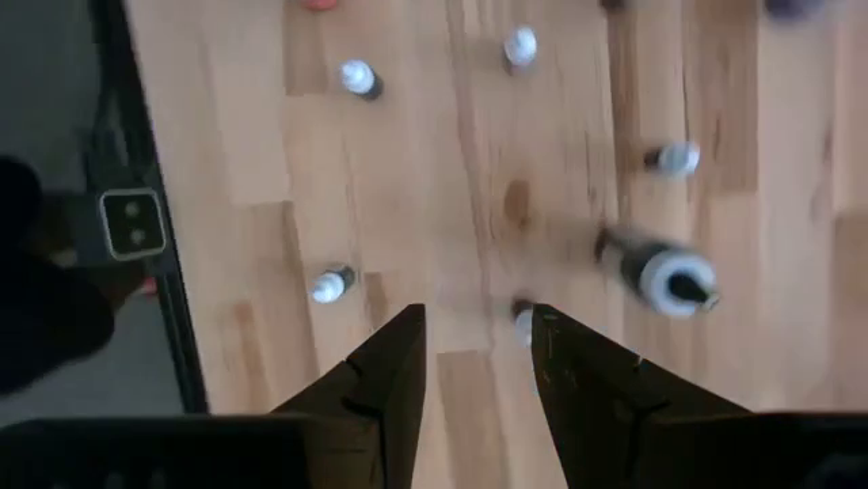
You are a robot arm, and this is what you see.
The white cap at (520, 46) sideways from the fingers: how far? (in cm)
right 3.4 centimeters
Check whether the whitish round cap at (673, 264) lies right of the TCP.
yes
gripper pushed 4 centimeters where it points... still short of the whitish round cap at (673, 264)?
yes
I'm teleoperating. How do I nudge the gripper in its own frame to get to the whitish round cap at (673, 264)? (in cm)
right 9.7 centimeters, down 2.3 centimeters, forward 8.9 centimeters
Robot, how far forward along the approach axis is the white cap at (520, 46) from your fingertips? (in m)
around 0.168 meters
